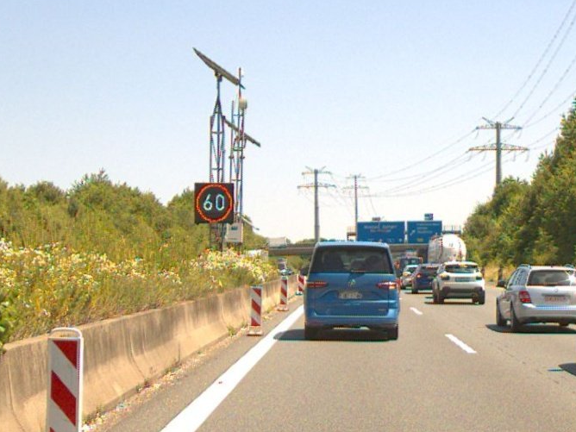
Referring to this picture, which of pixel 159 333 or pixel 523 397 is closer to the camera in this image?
pixel 523 397

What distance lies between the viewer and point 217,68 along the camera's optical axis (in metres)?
40.0

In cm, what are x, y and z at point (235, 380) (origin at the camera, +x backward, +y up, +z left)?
(-1768, -199, 66)

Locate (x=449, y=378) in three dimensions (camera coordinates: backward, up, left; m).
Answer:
(-18.45, -2.07, -2.16)

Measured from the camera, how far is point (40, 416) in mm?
11481

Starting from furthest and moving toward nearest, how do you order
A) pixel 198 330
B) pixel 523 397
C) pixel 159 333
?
pixel 198 330
pixel 159 333
pixel 523 397

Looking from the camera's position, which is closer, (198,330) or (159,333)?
(159,333)

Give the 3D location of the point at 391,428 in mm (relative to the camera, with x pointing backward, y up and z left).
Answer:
(-12546, -1843, -944)

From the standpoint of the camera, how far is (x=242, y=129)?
45282 mm

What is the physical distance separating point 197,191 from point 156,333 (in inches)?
832

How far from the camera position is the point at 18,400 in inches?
431

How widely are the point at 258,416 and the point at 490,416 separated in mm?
2281

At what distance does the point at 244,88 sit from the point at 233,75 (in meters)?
2.53

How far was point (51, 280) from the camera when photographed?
14692 millimetres

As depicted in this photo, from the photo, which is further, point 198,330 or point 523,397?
point 198,330

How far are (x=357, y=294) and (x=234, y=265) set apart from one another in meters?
11.3

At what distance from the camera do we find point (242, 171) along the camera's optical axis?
148ft

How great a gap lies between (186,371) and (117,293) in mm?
1736

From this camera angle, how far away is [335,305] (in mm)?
26961

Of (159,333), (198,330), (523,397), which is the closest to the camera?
(523,397)

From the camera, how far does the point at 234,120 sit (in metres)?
45.3

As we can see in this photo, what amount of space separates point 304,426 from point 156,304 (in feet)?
24.7

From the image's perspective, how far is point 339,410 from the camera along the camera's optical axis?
14.0 meters
